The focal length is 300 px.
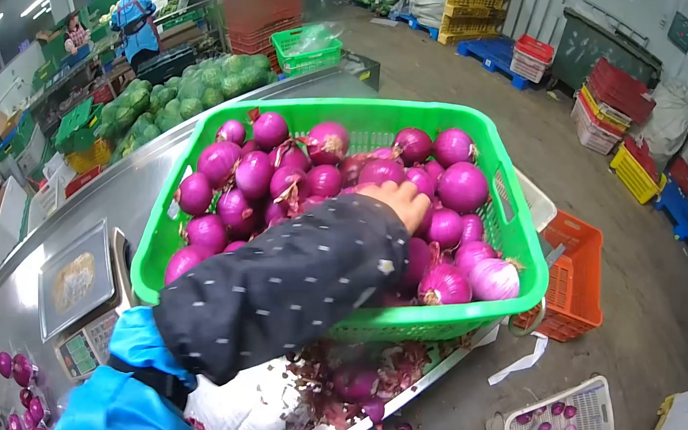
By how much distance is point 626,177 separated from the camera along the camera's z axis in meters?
2.068

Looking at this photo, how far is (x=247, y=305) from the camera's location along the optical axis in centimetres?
20.0

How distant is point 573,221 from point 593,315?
1.939ft

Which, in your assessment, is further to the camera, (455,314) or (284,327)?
(455,314)

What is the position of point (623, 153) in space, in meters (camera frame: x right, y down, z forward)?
(2.830, -0.705, 2.026)

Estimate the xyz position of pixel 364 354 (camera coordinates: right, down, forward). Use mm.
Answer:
(38, 281, 558)

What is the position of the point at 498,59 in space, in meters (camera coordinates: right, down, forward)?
(1.841, -1.957, 2.992)

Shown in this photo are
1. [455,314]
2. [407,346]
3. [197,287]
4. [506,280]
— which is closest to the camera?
[197,287]

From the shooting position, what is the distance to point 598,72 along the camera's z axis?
185.3cm

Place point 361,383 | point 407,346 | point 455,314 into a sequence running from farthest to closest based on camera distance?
point 407,346 > point 361,383 > point 455,314

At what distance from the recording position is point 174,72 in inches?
90.76

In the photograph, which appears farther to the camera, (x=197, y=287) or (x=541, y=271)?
(x=541, y=271)

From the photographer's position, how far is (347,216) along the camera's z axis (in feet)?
0.924

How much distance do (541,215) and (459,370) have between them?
0.824 metres

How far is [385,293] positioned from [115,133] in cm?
240.3

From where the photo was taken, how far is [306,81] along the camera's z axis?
3.860ft

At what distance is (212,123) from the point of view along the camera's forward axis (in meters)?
0.549

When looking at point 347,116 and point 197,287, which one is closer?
point 197,287

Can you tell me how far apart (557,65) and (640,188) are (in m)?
1.820

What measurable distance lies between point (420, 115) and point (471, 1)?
430.6 cm

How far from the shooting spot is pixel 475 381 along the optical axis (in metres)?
1.175

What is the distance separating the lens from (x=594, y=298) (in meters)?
1.124

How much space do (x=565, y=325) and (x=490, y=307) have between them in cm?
127.5
